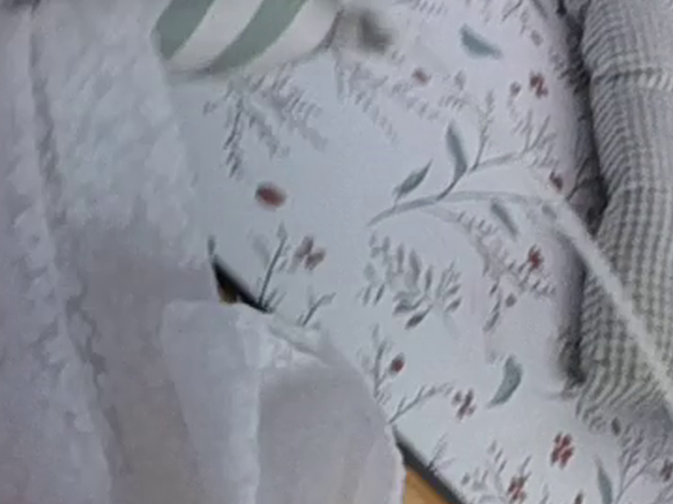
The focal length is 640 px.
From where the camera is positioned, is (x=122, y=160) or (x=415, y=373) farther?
(x=415, y=373)

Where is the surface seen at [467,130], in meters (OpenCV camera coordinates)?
(0.065, -0.059, 0.307)

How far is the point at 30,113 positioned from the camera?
13.6 cm

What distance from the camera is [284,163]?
0.809 ft

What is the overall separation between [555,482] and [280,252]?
172 mm

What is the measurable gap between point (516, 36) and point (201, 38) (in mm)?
269

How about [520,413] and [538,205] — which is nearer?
[520,413]

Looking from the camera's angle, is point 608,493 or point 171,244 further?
point 608,493

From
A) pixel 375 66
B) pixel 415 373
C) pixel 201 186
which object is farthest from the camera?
pixel 375 66

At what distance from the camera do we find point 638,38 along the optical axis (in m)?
0.330

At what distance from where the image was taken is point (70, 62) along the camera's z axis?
136 millimetres

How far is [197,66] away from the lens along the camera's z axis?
0.476ft

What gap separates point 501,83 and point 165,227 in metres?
0.242

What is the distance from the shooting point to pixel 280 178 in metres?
0.244

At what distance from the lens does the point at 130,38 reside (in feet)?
0.448

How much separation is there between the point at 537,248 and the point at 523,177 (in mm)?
38

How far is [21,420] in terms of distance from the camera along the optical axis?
0.134 metres

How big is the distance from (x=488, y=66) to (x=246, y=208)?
17.4 cm

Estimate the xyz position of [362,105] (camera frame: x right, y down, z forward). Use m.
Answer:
(0.012, -0.064, 0.276)

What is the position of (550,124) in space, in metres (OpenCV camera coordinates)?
(0.122, -0.072, 0.347)

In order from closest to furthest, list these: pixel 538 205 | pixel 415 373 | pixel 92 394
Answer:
pixel 92 394 < pixel 415 373 < pixel 538 205

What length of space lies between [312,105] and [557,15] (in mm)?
225

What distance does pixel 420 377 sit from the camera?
254 millimetres
